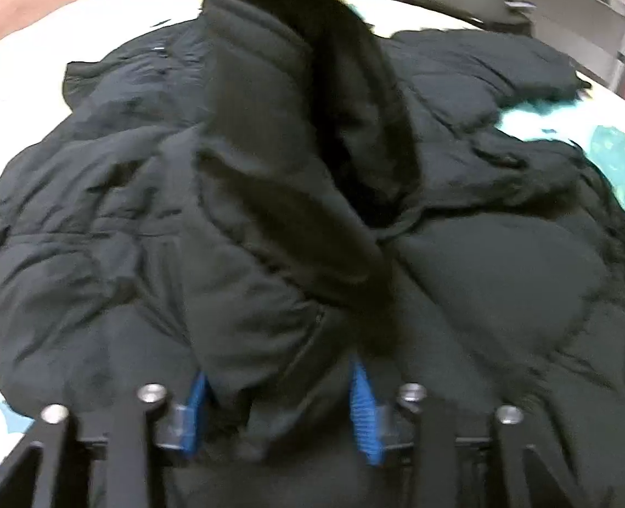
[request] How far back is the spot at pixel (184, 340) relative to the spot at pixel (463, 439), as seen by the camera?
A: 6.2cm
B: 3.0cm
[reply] A
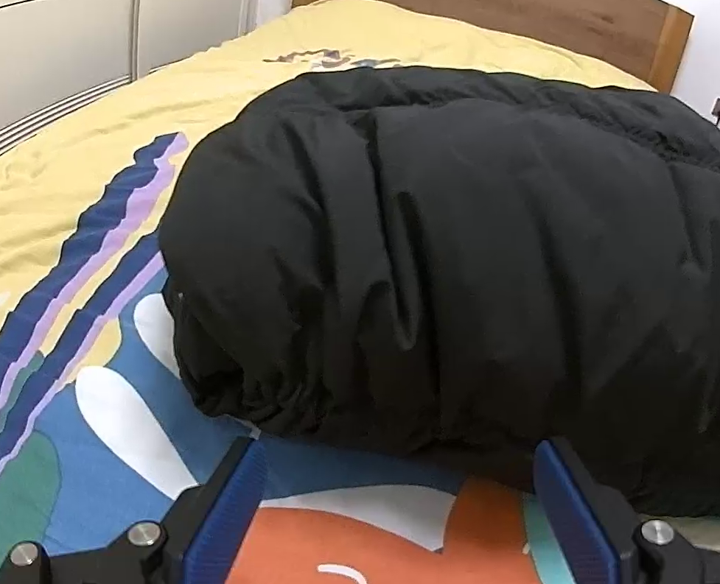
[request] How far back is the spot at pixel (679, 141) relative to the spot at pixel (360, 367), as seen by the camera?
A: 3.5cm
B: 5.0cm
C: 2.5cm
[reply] C
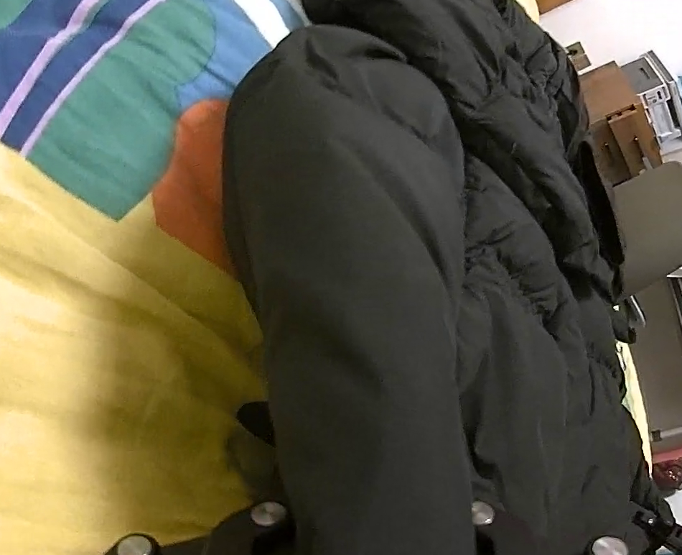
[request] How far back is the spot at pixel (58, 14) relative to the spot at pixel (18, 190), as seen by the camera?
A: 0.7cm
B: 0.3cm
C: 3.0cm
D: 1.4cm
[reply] C
